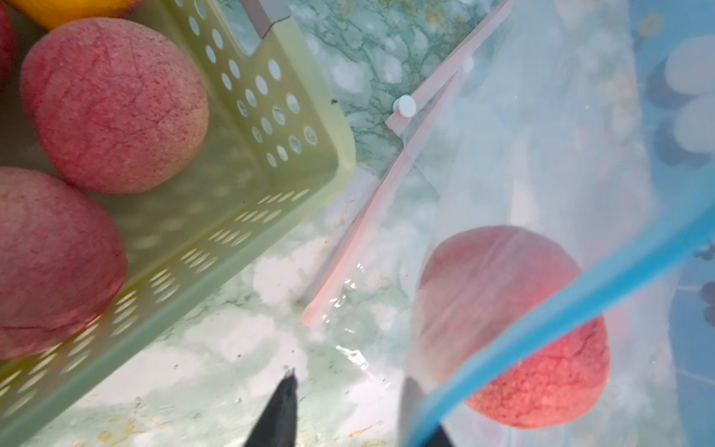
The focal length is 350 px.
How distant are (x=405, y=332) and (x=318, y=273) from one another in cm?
8.3

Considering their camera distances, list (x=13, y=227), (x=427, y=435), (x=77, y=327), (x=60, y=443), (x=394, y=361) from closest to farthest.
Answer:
(x=427, y=435)
(x=13, y=227)
(x=77, y=327)
(x=60, y=443)
(x=394, y=361)

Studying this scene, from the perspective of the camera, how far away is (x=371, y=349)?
250 mm

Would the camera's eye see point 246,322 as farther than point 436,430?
Yes

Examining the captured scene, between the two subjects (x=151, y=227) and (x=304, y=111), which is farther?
(x=151, y=227)

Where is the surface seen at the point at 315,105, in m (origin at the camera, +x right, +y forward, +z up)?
(-0.017, 0.140, 0.046)

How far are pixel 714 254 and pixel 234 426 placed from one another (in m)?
0.670

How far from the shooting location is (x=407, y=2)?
0.285 meters

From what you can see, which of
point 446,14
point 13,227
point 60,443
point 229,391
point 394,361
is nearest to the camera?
point 13,227

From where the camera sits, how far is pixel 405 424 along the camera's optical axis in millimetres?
85

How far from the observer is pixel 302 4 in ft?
0.761

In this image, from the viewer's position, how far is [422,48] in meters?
0.291

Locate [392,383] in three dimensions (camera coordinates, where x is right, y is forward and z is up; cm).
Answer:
(2.4, 25.8, -10.5)

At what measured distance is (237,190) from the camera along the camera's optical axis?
7.85 inches

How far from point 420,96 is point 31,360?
0.904 ft

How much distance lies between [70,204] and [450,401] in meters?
0.142

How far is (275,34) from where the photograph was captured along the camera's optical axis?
0.436ft

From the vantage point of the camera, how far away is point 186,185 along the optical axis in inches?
7.31

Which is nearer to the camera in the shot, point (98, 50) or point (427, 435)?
point (427, 435)

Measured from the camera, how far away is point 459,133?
12.04 inches

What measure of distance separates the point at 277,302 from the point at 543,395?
0.142m

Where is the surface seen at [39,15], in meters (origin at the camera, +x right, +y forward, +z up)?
(-0.131, 0.132, 0.080)

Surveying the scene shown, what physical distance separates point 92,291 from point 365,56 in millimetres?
221
